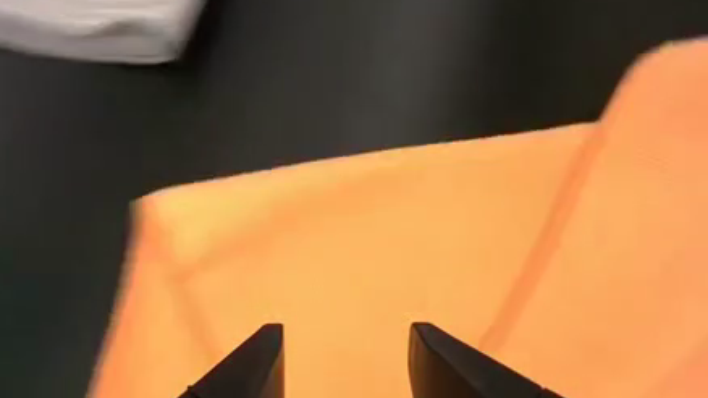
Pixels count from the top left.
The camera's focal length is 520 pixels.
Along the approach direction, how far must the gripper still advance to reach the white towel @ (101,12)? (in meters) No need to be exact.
Roughly 0.18 meters
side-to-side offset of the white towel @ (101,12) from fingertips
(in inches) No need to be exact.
4 inches left
